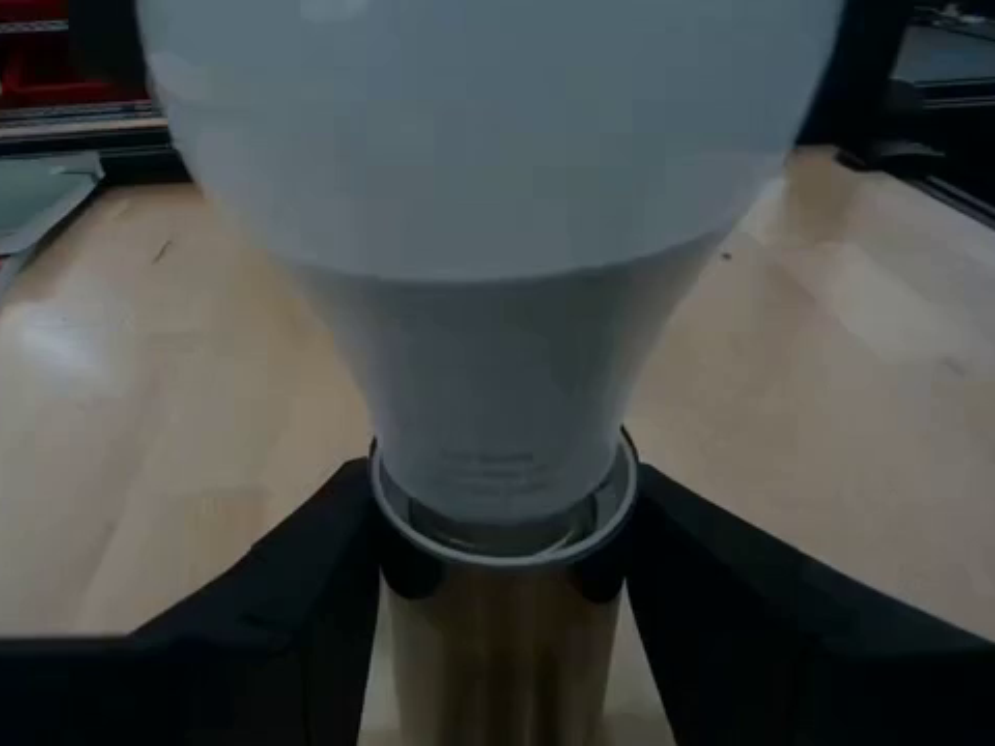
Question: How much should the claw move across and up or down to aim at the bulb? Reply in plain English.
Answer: The offset is 0.6cm to the left and 5.4cm up.

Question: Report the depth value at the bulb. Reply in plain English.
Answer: Approximately 5.3cm.

